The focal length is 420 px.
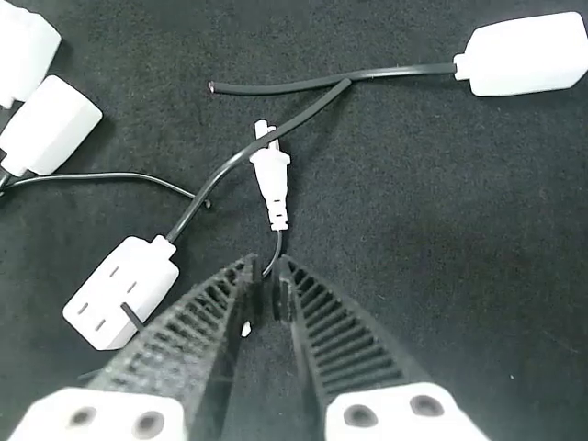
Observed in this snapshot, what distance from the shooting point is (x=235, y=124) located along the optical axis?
0.23 metres

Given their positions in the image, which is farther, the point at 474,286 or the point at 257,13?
the point at 257,13

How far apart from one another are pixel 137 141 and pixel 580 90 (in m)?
0.23

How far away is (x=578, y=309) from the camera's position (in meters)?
0.18

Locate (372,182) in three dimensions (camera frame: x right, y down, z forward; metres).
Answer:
(0.041, -0.015, 0.205)

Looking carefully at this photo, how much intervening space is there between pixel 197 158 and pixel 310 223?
71 millimetres

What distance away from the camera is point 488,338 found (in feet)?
0.59

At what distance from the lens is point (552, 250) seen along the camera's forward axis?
185 millimetres

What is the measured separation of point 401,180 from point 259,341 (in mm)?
102

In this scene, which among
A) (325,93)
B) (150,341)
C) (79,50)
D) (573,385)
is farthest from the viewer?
(79,50)

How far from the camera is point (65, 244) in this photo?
22.3 cm

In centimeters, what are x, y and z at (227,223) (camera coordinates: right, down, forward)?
(-3.1, 0.5, 21.1)

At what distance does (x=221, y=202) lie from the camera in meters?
0.21

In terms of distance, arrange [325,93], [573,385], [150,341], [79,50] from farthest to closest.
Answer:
1. [79,50]
2. [325,93]
3. [573,385]
4. [150,341]

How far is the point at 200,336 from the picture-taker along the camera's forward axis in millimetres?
100

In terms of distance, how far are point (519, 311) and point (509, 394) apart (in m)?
0.03

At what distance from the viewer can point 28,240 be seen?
0.747ft

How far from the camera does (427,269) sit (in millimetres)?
191

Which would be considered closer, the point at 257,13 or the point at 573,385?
the point at 573,385

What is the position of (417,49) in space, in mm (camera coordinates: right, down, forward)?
(67, -86, 219)

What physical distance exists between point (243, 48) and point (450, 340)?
0.607 feet

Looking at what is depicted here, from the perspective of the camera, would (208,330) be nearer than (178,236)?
Yes

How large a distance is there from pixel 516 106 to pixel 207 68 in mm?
163
